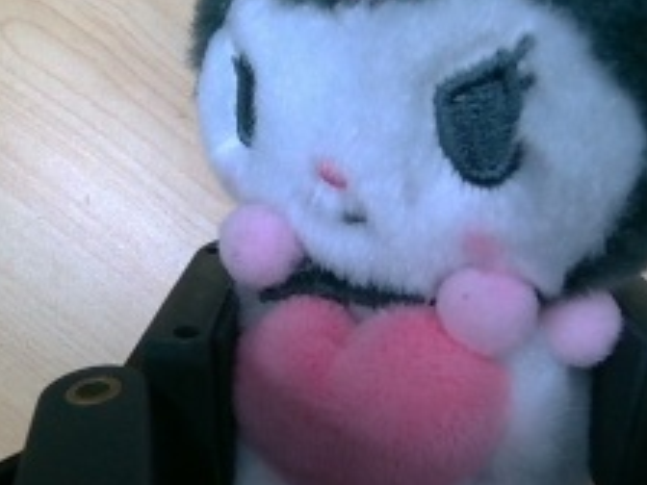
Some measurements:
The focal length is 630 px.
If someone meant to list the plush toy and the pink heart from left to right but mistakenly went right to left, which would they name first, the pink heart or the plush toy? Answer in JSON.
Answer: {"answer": "the plush toy"}
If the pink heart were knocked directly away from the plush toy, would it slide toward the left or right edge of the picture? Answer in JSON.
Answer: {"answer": "left"}
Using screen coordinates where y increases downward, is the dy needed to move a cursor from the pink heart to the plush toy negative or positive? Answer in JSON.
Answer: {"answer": "negative"}
